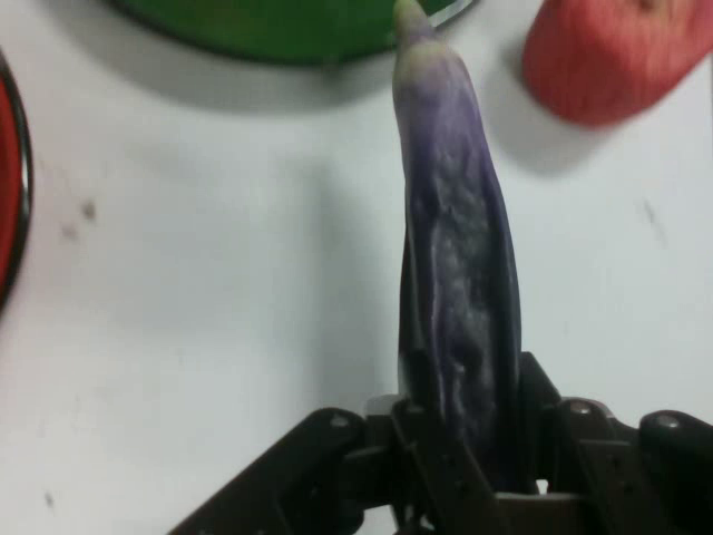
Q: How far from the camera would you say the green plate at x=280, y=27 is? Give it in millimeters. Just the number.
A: 293
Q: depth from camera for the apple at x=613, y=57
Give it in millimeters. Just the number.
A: 265
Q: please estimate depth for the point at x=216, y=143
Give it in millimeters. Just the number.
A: 292
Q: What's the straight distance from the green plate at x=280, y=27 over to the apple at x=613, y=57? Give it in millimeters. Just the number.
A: 138
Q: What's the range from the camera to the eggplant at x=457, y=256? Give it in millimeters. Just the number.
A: 169
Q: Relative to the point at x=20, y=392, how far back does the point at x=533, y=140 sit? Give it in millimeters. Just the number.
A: 40
